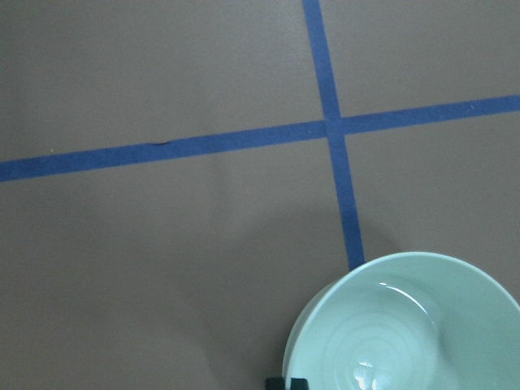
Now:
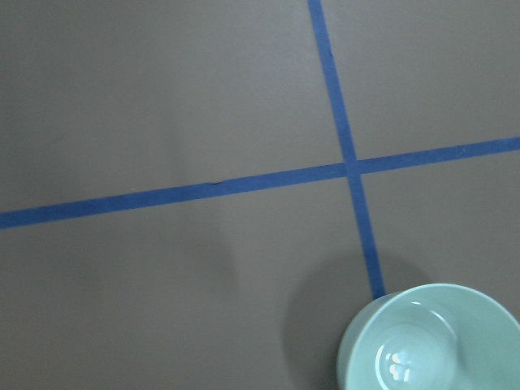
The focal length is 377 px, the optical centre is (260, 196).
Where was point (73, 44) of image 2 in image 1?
out of view
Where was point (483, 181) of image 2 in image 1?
[493, 145]
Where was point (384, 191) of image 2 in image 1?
[374, 156]
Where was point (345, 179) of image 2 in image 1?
[325, 140]
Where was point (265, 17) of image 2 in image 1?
out of view
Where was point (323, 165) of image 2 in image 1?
[298, 122]
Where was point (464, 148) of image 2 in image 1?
[472, 104]
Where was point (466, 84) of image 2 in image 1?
[477, 26]
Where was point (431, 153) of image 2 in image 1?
[432, 109]
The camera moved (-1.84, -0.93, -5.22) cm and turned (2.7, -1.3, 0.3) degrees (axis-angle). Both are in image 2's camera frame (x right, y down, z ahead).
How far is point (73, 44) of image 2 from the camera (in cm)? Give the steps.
Same point in image 1: out of view, so can't triangulate
Depth by eye ≈ 24.7 cm
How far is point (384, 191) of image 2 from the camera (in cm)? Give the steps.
Same point in image 1: (374, 156)
Lens distortion: small
Corrected for the turn = (374, 156) rotated by (-2.7, 1.3, -0.3) degrees = (383, 173)
Parallax in y = 173 − 191 = -18 px
Pixels from centre = 173 − 196 = -23 px
Depth = (focal length × move down − pixels from centre × move ahead) ÷ parallax = (377 × (-0.93) − (-23) × (-5.22)) ÷ (-18) = (-350.61 − 120.06) ÷ (-18) = -470.67 ÷ (-18) = 26.1 cm
